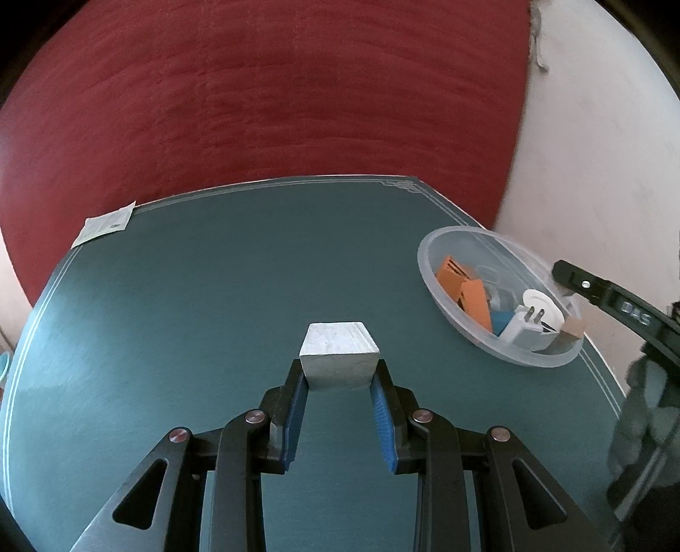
lens-to-white block at (339, 355) distance - 10.1 centimetres
spatial distance point (353, 299) to the white block at (339, 355) - 16.2 centimetres
distance point (388, 208) to point (164, 306) - 35.8 centimetres
point (415, 482) camera range - 14.2 centimetres
range offset point (164, 306) behind point (364, 494) - 9.0 centimetres
